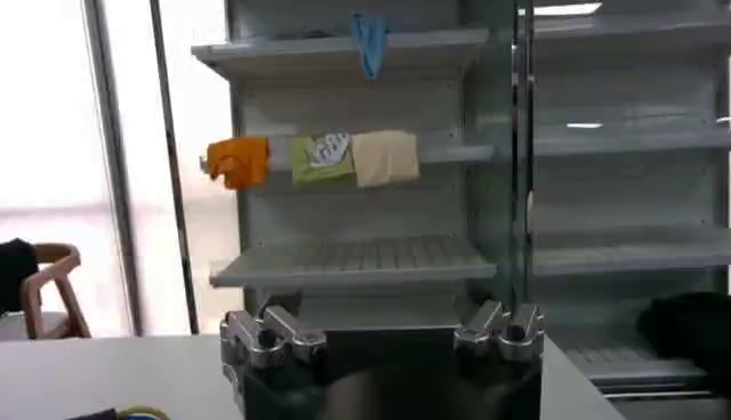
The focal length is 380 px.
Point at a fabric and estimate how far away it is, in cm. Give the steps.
Position in the image: (384, 148)
Opposite edges: (355, 161), (416, 153)
Span in pixels = √((416 − 355)² + (161 − 153)²) = 62 px
Real span ≈ 18.3 cm
Depth = focal length × real span / span in pixels = 380 × 18.3 / 62 = 112.2 cm
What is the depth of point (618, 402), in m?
1.086
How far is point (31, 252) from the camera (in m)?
1.676
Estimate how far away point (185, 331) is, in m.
1.892
